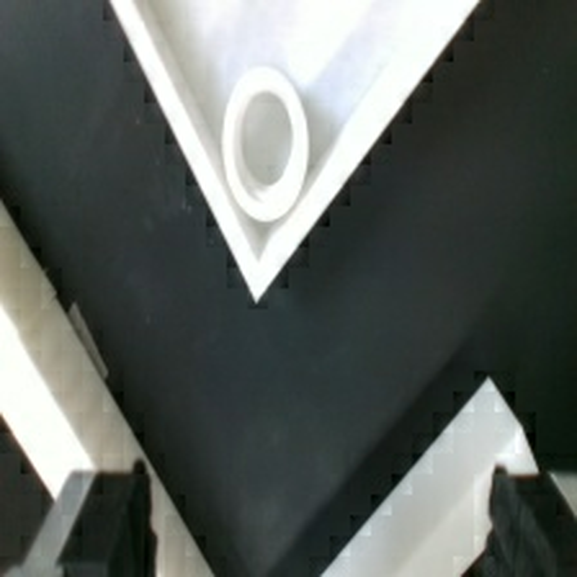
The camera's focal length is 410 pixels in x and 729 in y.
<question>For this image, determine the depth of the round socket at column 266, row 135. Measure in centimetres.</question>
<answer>18.2 centimetres</answer>
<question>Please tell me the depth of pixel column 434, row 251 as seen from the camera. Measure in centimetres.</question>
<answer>19.4 centimetres</answer>
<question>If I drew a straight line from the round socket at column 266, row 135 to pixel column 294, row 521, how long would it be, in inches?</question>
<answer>4.5 inches</answer>
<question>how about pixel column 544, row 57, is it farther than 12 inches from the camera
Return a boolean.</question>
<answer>false</answer>
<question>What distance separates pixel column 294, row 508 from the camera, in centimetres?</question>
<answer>21.4 centimetres</answer>
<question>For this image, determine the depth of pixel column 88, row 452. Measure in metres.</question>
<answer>0.174 metres</answer>
